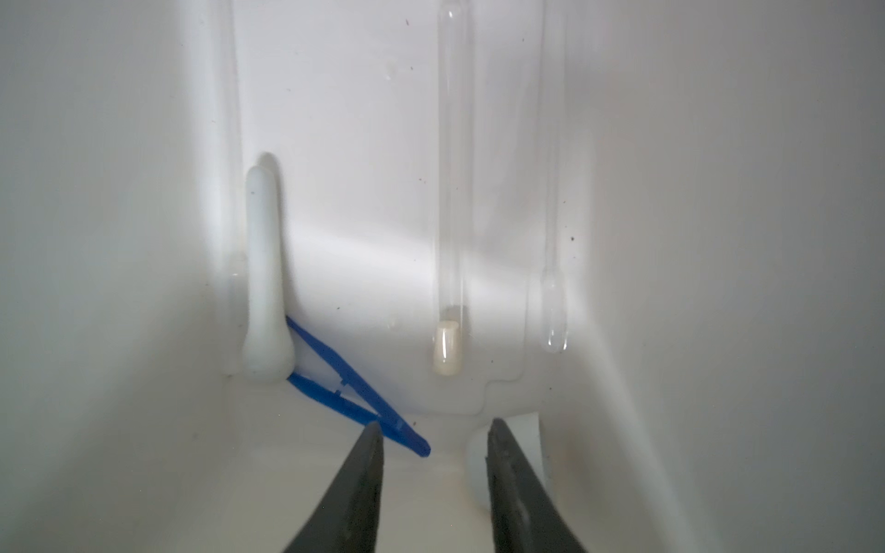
[request] Nudge the whitish plug a little rightward in the picture: are the white pestle and the whitish plug then further apart or closer together?
[reply] further apart
[request] Told to pick the object farther left in the photo, which should the robot choose: the whitish plug or the white pestle?
[reply] the white pestle
